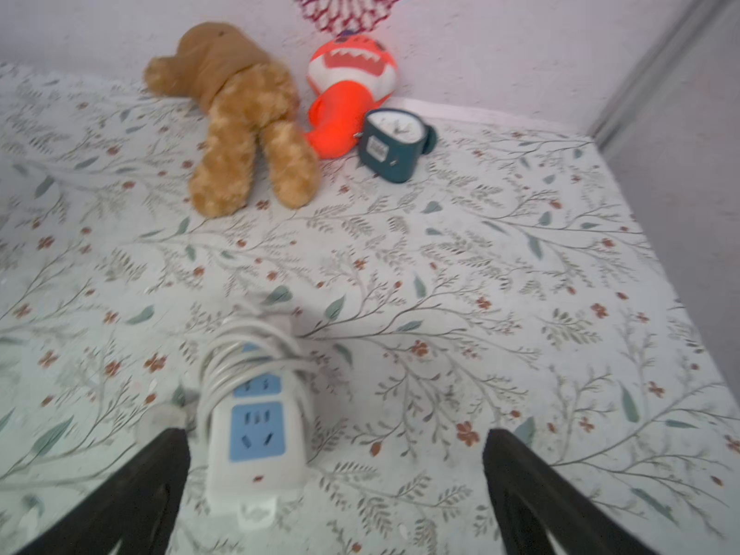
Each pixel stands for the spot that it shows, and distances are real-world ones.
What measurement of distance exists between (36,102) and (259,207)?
0.417 metres

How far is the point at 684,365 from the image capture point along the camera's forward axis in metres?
0.352

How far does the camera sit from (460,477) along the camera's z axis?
0.867 feet

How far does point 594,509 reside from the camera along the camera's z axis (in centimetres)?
6.8

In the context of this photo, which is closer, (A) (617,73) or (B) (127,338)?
(B) (127,338)

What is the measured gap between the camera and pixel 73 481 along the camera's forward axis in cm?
21.2

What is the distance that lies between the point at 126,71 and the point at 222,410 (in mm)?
625

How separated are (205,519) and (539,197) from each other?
51.0 centimetres

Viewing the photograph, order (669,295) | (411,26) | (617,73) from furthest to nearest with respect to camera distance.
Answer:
(617,73) → (411,26) → (669,295)

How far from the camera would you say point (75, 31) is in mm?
458

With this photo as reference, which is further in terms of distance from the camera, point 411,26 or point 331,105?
point 411,26

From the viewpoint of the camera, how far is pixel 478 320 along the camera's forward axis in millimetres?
343

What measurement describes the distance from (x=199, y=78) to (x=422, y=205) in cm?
32.1

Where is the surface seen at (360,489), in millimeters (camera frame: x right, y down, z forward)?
(-9, 155, 248)

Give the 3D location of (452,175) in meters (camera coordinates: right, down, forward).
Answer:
(0.117, -0.138, 0.464)

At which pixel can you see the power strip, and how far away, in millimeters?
[254, 433], 196 millimeters

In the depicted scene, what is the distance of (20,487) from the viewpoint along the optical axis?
8.05 inches

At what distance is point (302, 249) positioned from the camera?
1.172 feet

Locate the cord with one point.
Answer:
(251, 346)
